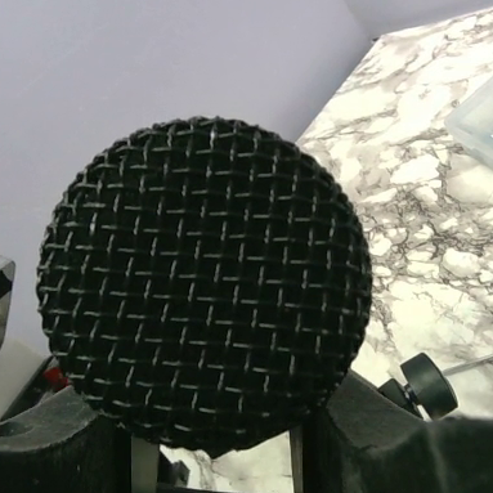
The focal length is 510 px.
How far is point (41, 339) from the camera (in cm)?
69.2
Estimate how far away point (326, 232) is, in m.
0.079
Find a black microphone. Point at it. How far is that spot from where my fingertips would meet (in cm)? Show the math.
Where the fingertips would meet: pixel (232, 333), depth: about 14.9 cm
Black microphone: pixel (204, 273), depth: about 7.8 cm
Ahead = object depth - fingertip depth = 7.8 - 14.9 = -7.1 cm
Right of the fingertips: about -0.2 cm
Down from the fingertips: about -1.9 cm
Distance = sqrt(ahead^2 + right^2 + down^2) = sqrt((-7.1)^2 + (-0.2)^2 + (-1.9)^2) = 7.4 cm
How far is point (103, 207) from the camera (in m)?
0.080
